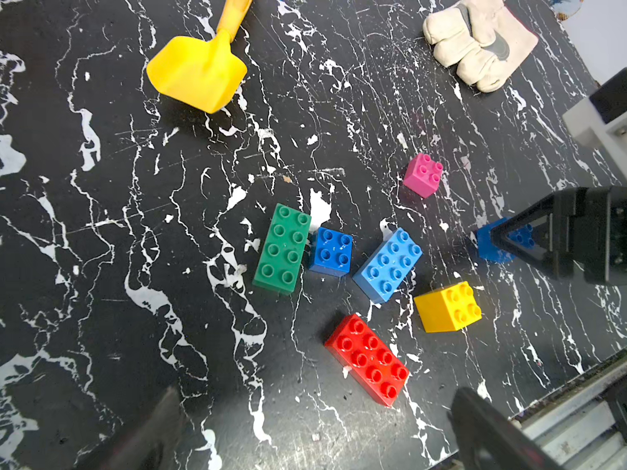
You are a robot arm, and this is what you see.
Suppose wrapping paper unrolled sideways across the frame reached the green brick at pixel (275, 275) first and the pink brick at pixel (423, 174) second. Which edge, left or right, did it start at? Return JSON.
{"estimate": "left"}
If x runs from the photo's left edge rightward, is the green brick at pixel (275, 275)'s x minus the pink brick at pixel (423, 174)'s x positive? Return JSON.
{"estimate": "no"}
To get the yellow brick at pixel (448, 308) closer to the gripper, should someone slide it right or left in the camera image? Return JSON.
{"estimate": "left"}
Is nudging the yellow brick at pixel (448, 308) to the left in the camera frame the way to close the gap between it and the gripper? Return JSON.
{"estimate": "yes"}
